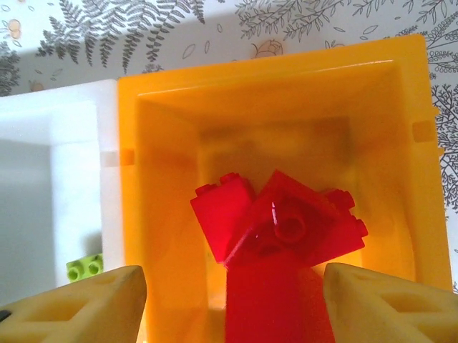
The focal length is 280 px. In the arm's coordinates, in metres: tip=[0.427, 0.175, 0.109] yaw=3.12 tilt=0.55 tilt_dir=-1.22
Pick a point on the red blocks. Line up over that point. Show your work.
Red blocks: pixel (279, 222)
Going straight down, the gripper lands at: (250, 254)
Error right in the picture ≈ 0.014 m
Error up in the picture ≈ 0.014 m
Picture right, in the arm's axes = (cos(yaw), sin(yaw)) = (cos(3.12), sin(3.12)) = (-1.000, 0.022)
Picture up, in the arm's axes = (-sin(yaw), cos(yaw)) = (-0.022, -1.000)
Move = error right × picture right + error up × picture up = 0.014 × (-1.000, 0.022) + 0.014 × (-0.022, -1.000) = (-0.014, -0.014) m
New position = tip + move = (0.427, 0.175) + (-0.014, -0.014) = (0.413, 0.161) m
Length of the move = √((-0.014)² + (-0.014)²) = 0.01980 m
Lined up to begin with (within 0.02 m)? 0.01980 < 0.02, so yes
